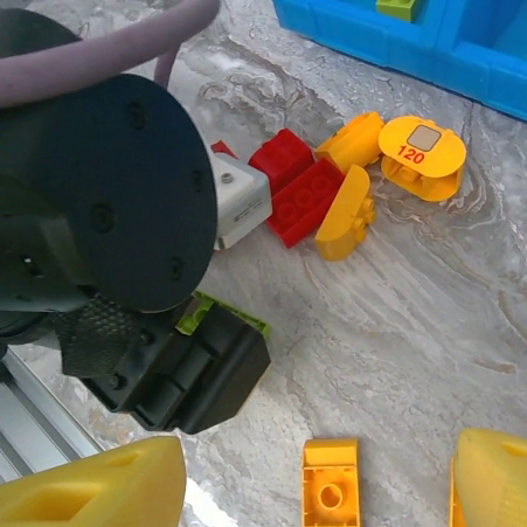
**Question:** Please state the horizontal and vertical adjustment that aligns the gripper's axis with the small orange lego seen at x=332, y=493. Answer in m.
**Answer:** right by 0.010 m and down by 0.144 m

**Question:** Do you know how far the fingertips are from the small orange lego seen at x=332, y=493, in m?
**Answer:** 0.182 m

